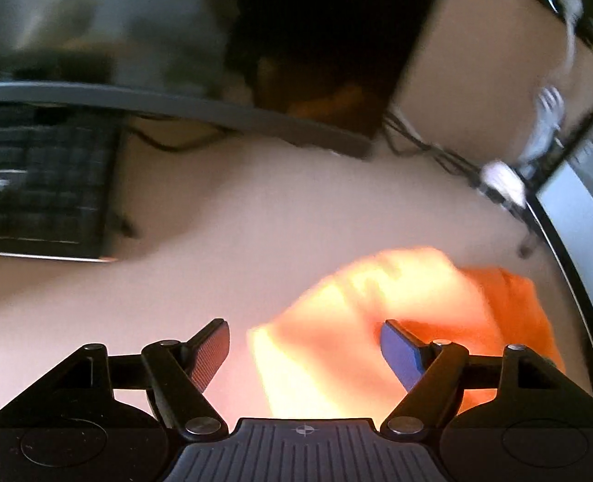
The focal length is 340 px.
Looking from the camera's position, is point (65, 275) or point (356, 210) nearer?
point (65, 275)

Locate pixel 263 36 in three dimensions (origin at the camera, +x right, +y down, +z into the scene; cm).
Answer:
(-2.1, -12.9, 19.1)

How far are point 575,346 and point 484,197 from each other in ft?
0.83

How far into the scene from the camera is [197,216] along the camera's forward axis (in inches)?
11.35

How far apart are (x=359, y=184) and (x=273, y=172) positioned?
9.8 centimetres

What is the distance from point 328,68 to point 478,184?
1.158 ft

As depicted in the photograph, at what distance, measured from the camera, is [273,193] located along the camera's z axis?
0.33 meters

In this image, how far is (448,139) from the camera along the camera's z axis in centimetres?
47.0

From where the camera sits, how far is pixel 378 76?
21.1 cm

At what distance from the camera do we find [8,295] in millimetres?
189

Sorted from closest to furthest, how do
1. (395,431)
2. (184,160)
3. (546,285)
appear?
(395,431)
(184,160)
(546,285)

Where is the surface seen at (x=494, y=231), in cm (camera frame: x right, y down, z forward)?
(26.5, -1.4, 41.3)

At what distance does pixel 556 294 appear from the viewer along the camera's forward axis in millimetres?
379

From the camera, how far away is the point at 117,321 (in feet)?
0.70

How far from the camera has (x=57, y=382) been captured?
0.07 metres

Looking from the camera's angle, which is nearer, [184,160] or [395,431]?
[395,431]

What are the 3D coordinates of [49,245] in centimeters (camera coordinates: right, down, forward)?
(-17.8, 0.3, 20.6)

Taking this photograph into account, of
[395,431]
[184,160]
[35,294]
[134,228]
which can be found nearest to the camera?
[395,431]

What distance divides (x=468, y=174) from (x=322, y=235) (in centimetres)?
29.1

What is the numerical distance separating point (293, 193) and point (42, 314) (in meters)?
0.25

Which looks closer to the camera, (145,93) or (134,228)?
(145,93)

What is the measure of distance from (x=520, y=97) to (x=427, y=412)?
1.713 feet

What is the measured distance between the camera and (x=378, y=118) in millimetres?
232
